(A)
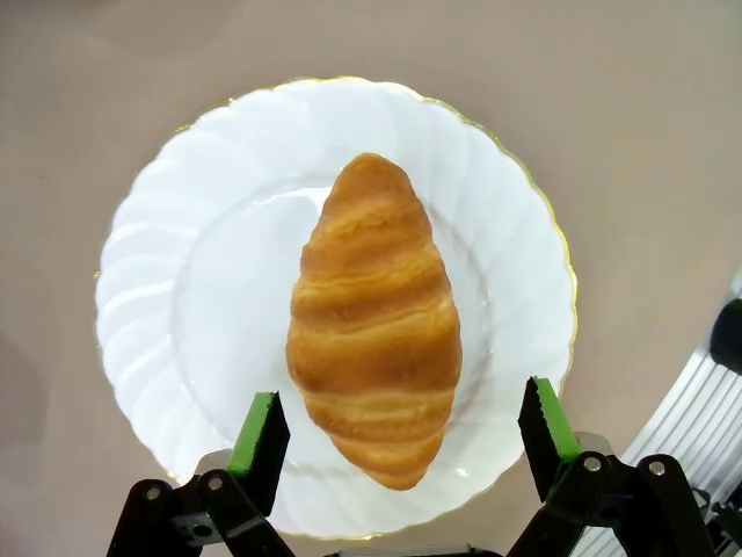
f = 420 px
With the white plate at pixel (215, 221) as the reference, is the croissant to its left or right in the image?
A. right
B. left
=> A.
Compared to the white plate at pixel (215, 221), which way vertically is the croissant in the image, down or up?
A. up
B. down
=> B.
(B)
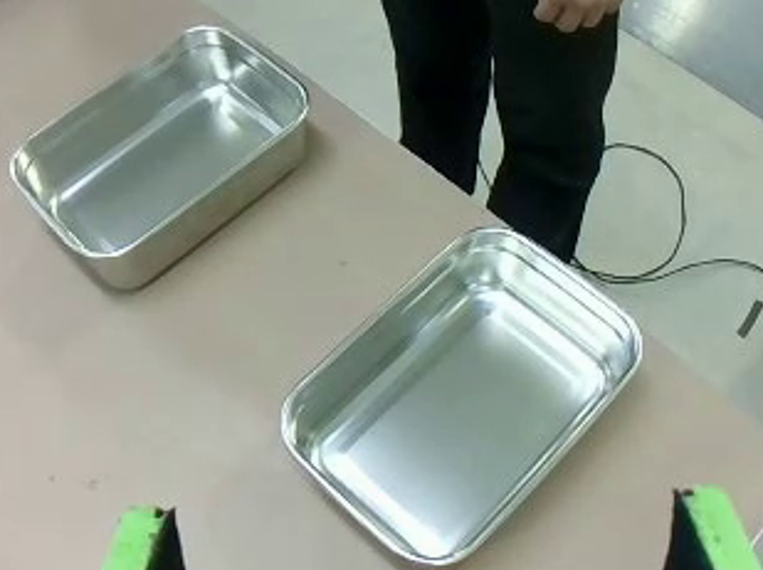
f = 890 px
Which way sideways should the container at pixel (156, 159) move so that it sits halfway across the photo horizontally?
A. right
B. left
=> A.
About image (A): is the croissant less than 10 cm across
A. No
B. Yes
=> B.
